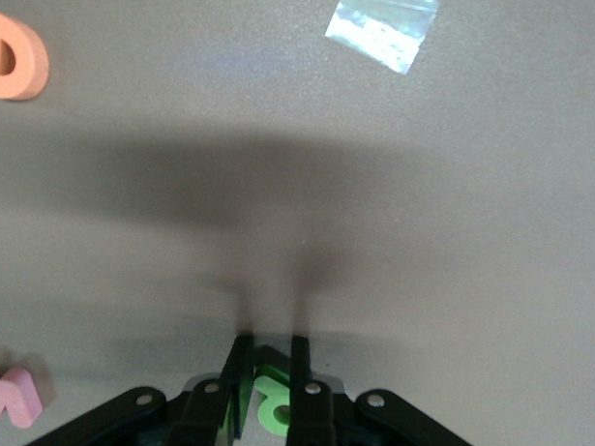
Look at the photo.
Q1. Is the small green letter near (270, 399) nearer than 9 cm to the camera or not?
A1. no

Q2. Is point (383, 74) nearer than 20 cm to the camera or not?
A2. yes

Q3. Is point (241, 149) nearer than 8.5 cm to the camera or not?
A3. no

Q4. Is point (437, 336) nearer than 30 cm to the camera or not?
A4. yes

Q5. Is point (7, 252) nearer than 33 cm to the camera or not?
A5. yes

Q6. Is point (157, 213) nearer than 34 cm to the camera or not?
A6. yes

